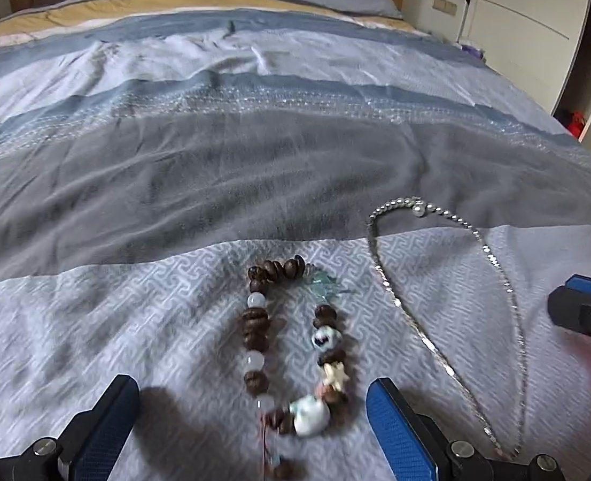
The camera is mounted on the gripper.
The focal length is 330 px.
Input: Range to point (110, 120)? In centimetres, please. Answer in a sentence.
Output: As far as I can tell, point (110, 120) is 23.7 cm from the camera.
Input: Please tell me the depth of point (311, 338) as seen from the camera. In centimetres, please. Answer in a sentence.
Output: From where the picture was taken, point (311, 338) is about 13.0 cm away.
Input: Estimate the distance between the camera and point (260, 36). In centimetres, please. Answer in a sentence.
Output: Point (260, 36) sits 53.1 cm from the camera.
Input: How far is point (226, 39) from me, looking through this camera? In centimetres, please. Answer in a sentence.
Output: Point (226, 39) has a depth from the camera of 48.6 cm.
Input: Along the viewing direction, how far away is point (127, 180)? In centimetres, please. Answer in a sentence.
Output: Point (127, 180) is at a depth of 18.2 cm.
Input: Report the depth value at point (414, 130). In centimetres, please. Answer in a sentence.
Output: In this image, the depth of point (414, 130) is roughly 29.9 cm.
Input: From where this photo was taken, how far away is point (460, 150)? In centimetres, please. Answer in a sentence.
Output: Point (460, 150) sits 28.9 cm from the camera.
